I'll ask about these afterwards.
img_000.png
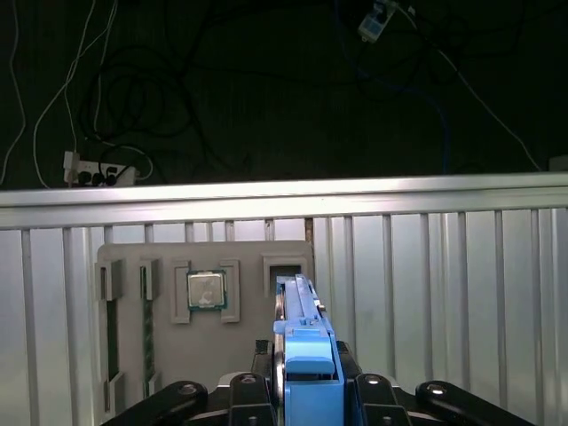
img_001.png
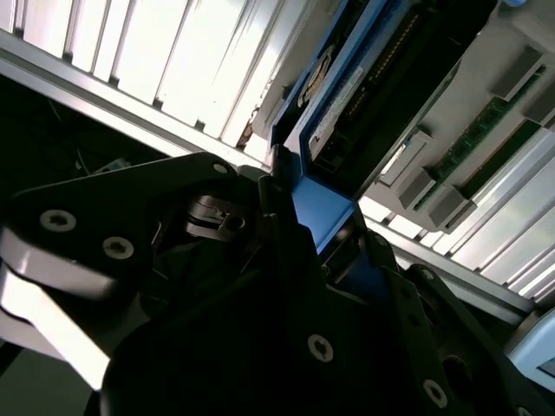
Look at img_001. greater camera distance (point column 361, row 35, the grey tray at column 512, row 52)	grey tray at column 512, row 52
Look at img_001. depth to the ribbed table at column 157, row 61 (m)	0.276
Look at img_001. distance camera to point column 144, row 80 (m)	0.284
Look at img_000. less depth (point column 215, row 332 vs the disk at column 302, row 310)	disk at column 302, row 310
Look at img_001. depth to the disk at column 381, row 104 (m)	0.122
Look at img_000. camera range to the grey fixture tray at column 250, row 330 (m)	0.340
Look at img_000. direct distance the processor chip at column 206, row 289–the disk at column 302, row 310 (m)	0.177
